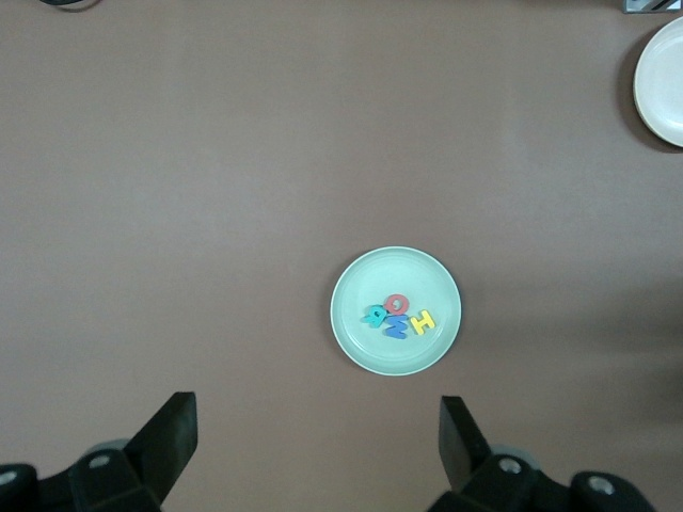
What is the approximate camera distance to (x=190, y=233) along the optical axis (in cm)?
64.8

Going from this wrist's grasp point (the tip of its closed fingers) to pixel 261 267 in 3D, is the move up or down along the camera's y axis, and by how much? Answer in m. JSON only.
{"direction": "up", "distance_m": 0.052}

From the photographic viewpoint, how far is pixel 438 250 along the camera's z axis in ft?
2.13

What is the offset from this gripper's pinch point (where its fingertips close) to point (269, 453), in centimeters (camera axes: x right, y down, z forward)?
(-11.2, 25.2, 50.4)

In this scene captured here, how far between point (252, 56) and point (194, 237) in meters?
0.29

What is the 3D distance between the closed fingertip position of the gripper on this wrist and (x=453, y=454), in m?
0.06

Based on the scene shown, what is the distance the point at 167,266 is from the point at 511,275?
54.4cm

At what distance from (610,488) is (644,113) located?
709mm

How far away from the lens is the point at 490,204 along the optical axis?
645 mm

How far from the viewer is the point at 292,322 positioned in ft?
2.15

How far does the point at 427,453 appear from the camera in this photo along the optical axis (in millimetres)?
667

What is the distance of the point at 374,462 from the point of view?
2.192 ft

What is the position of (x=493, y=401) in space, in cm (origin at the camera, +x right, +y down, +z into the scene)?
(23.9, 22.7, 66.3)

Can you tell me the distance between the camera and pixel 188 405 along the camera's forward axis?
5.62 inches

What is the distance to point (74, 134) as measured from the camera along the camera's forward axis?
2.098 feet

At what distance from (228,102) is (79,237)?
317 mm

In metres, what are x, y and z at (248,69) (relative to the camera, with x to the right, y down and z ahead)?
(-0.149, -0.294, 0.634)

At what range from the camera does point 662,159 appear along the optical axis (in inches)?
25.24

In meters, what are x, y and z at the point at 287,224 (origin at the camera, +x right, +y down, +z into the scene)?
(-0.089, -0.056, 0.647)

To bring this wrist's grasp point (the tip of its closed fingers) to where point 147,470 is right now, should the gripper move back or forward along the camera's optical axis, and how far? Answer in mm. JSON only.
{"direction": "back", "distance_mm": 49}

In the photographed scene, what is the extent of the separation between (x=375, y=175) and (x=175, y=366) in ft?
1.44

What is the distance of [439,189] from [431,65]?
7.49 inches
